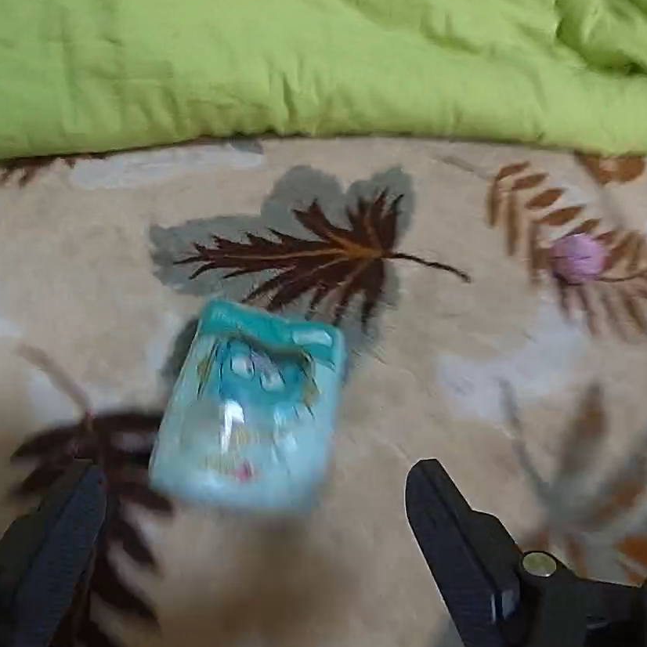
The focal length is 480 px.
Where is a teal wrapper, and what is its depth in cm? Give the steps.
Position in the image: (250, 417)
Endpoints: (171, 392), (334, 432)
Size in pixels = √((334 - 171)² + (432 - 392)²) = 168 px
Physical size ≈ 5.6 cm
Distance = focal length · physical size / size in pixels = 480 · 5.6 / 168 = 16.0 cm
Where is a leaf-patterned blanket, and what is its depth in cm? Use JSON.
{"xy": [614, 445], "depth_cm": 17.1}
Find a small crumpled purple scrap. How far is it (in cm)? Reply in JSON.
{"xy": [576, 257], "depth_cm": 21.4}
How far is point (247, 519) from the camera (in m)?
0.156
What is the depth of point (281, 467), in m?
0.149
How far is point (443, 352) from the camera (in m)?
0.194
